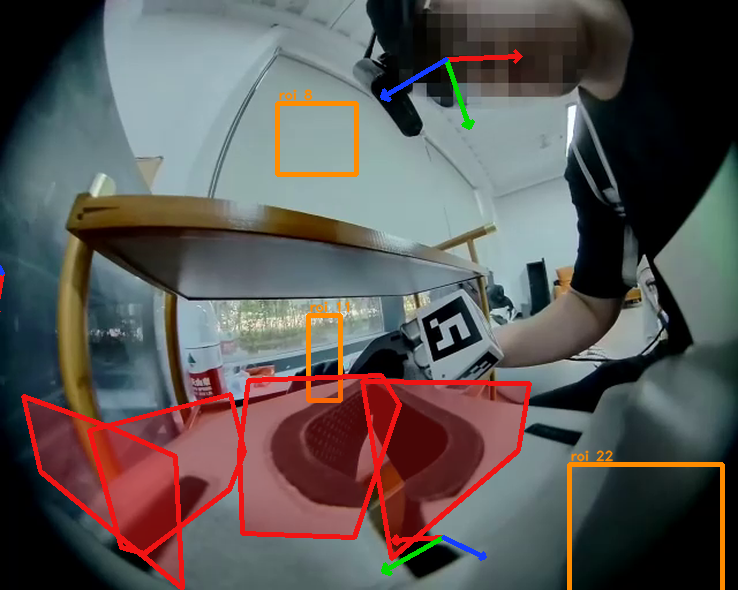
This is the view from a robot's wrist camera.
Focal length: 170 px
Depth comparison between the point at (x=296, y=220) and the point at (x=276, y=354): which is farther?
point at (x=276, y=354)

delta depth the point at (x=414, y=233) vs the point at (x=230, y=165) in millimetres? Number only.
679

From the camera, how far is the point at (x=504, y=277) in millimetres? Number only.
2868

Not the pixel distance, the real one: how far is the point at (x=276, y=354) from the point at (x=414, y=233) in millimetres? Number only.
1104

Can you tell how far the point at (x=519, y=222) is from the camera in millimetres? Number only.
2886

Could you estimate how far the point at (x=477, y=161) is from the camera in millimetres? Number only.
2452

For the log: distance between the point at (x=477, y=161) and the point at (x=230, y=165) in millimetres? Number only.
3749

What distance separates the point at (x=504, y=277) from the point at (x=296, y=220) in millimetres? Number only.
3837

